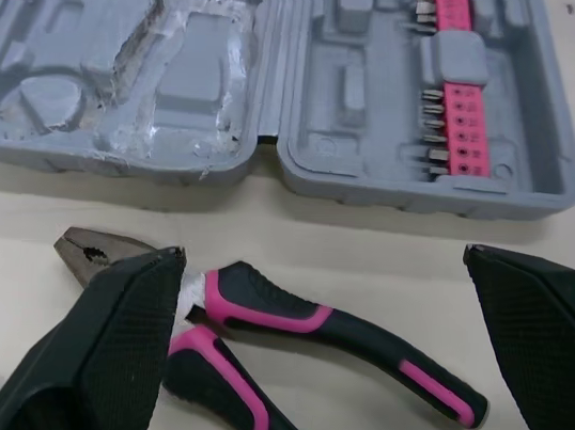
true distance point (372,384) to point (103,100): 16 cm
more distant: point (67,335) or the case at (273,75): The case at (273,75)
